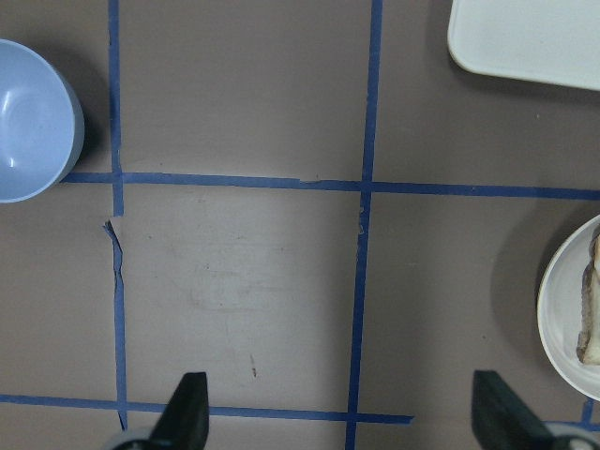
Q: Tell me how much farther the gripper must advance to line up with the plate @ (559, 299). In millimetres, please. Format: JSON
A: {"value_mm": 259}
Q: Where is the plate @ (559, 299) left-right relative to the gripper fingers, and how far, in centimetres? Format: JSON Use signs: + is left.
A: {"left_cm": -23.8}
